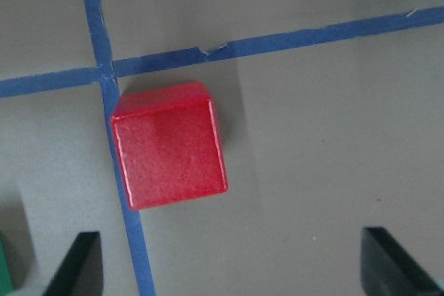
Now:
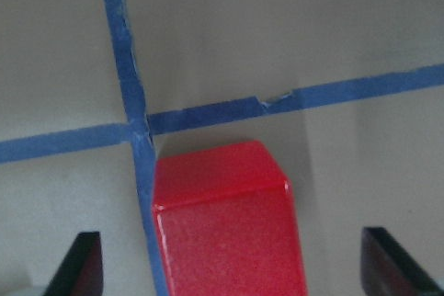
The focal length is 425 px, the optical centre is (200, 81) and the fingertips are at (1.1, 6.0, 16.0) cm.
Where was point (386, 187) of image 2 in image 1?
[303, 120]
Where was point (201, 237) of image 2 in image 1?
[147, 140]
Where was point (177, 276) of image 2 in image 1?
[130, 169]
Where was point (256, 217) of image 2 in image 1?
[188, 125]
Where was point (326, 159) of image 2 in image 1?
[255, 97]
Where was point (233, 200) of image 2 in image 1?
[170, 113]
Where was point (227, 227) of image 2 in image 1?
[166, 133]
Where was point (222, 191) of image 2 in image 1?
[163, 106]
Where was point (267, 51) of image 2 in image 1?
[207, 12]
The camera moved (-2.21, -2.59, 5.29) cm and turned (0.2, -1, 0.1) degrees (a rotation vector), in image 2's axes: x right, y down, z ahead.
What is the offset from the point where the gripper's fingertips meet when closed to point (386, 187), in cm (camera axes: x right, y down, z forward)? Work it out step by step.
In image 1: (303, 120)
Lens distortion: small
Corrected for the turn = (303, 120) rotated by (-0.2, 1, -0.1) degrees = (311, 121)
Disparity in x = 311 − 386 = -75 px
Pixels from centre = 311 − 200 = 111 px
Depth = (focal length × move right − pixels from centre × move ahead) / disparity = (425 × (-2.21) − 111 × 5.29) / (-75) = (-939.25 − 587.19) / (-75) = -1526.44 / (-75) = 20.4 cm
Right of the camera = (x − centre x) × depth / focal length = (386 − 200) × 20.4 / 425 = 8.9 cm
Down from the camera = (y − centre y) × depth / focal length = (187 − 81) × 20.4 / 425 = 5.1 cm
Offset = (right, down, depth) − fingertips = (8.9, 5.1, 20.4) − (1.1, 6.0, 16.0) = (7.8, -0.9, 4.4) cm
Between the fingers? no
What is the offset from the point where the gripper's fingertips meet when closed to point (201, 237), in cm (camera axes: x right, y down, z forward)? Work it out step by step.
In image 1: (147, 140)
Lens distortion: small
Corrected for the turn = (147, 140) rotated by (-0.2, 1, -0.1) degrees = (155, 141)
Disparity in y = 141 − 237 = -96 px
Pixels from centre = 141 − 81 = 60 px
Depth = (focal length × move down − pixels from centre × move ahead) / disparity = (425 × (-2.59) − 60 × 5.29) / (-96) = (-1100.75 − 317.4) / (-96) = -1418.15 / (-96) = 14.8 cm
Right of the camera = (x − centre x) × depth / focal length = (201 − 200) × 14.8 / 425 = 0.0 cm
Down from the camera = (y − centre y) × depth / focal length = (237 − 81) × 14.8 / 425 = 5.4 cm
Offset = (right, down, depth) − fingertips = (0.0, 5.4, 14.8) − (1.1, 6.0, 16.0) = (-1.1, -0.6, -1.2) cm
Between the fingers? yes
